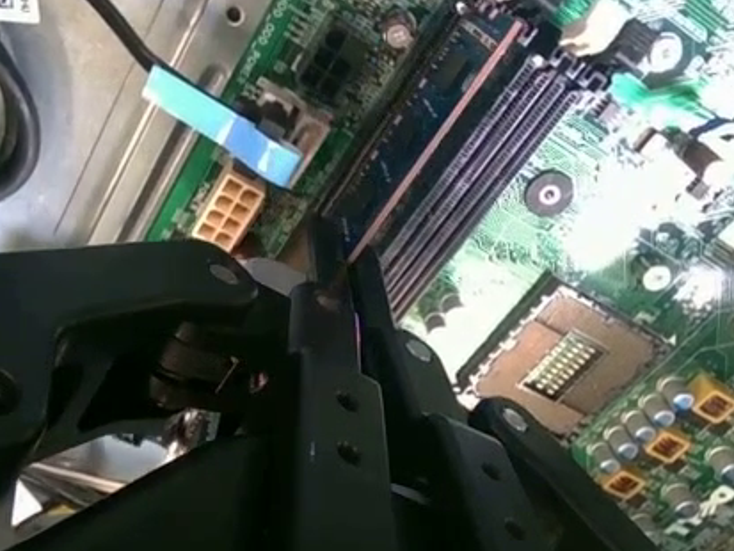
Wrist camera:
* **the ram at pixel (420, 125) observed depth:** 149 mm
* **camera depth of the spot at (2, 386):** 69 mm
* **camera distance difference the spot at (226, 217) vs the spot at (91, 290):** 71 mm
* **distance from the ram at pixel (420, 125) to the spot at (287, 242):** 44 mm
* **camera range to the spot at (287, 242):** 170 mm
